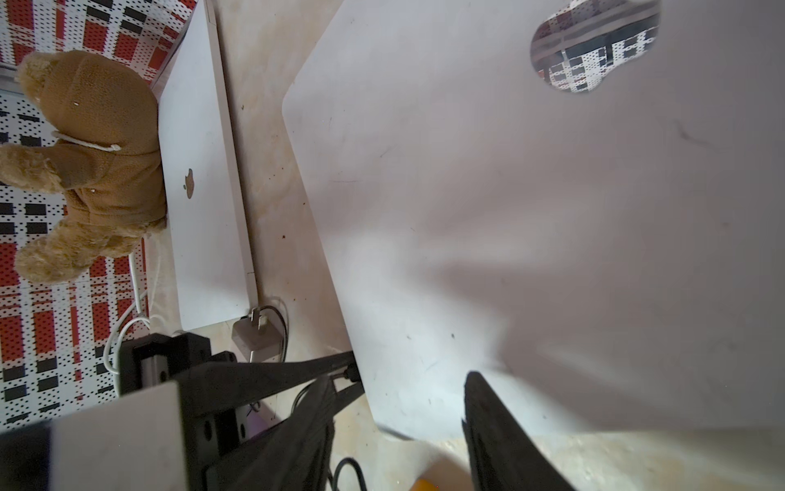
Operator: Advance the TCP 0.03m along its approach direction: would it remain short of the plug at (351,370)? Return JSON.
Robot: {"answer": true}
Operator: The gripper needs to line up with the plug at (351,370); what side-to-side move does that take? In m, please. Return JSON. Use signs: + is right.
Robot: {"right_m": -0.03}
